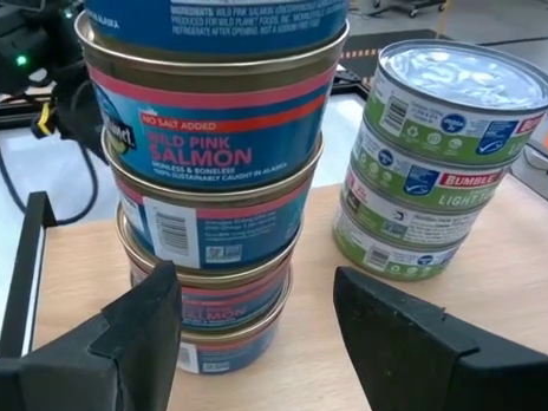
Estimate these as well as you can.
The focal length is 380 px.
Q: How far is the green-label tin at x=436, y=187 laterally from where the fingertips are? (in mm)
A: Right: 99 millimetres.
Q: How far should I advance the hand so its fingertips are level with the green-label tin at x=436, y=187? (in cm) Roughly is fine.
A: 9 centimetres.
